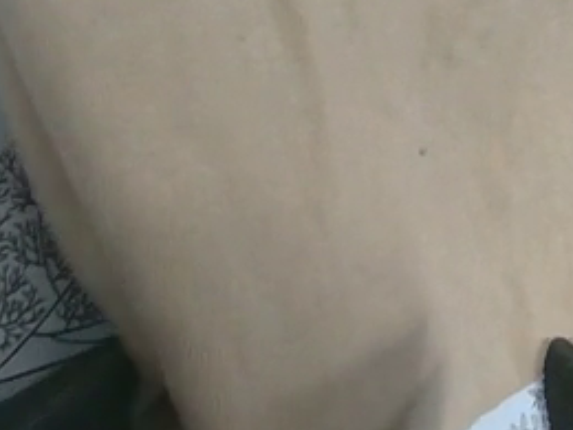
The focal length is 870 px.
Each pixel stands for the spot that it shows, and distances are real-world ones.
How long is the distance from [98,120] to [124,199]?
12 millimetres

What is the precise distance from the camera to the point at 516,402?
0.23 metres

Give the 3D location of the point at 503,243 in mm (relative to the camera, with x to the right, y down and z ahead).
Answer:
(49, 7, 192)

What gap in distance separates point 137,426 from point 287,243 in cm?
3.9

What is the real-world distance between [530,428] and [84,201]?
6.28 inches

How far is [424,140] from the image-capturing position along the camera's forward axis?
0.560 ft

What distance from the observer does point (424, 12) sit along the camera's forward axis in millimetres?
167

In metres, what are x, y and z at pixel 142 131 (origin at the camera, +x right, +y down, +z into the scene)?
(-0.020, -0.012, 0.124)

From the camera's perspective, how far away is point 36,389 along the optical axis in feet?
0.38

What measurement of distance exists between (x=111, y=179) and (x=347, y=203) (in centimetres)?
4.8

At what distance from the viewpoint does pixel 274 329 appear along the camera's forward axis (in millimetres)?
141

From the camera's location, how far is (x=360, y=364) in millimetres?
156

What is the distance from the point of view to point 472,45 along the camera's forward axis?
0.18 metres

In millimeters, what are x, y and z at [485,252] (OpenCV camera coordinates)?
(44, 8, 188)

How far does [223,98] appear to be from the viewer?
135mm

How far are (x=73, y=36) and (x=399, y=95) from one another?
0.227 ft

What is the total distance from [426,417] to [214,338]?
6.1cm

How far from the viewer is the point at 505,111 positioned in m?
0.19
